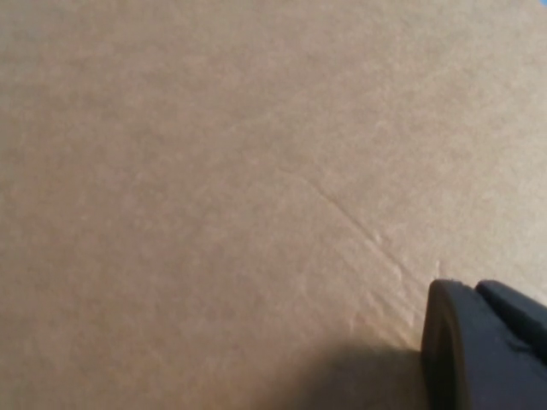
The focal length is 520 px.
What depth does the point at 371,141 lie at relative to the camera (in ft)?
0.513

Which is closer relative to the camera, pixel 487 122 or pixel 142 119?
pixel 142 119

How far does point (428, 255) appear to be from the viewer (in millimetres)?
136

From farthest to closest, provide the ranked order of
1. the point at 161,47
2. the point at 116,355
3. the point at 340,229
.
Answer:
the point at 161,47 > the point at 340,229 > the point at 116,355

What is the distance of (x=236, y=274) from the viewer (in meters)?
0.120

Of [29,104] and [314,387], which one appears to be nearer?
[314,387]

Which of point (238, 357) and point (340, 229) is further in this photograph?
point (340, 229)

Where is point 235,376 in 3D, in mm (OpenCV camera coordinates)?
(-7, 34, 107)

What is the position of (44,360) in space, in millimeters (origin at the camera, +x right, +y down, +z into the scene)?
(-43, 29, 101)

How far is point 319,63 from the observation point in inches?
6.77

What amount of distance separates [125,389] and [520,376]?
70 mm

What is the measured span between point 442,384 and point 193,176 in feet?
0.247

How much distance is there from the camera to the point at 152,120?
0.141 metres

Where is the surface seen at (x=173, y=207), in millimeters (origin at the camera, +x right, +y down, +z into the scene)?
(-23, -1, 126)

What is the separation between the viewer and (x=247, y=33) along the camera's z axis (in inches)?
6.80

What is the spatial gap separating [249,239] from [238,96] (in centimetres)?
5.0

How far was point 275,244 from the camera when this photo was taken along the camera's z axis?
0.417 feet

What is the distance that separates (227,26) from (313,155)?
5.8 centimetres

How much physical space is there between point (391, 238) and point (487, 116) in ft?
0.227

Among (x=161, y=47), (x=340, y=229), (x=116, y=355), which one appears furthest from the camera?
(x=161, y=47)

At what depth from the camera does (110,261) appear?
115mm

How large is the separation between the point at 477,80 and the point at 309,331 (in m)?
0.121

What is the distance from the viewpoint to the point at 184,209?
127 millimetres
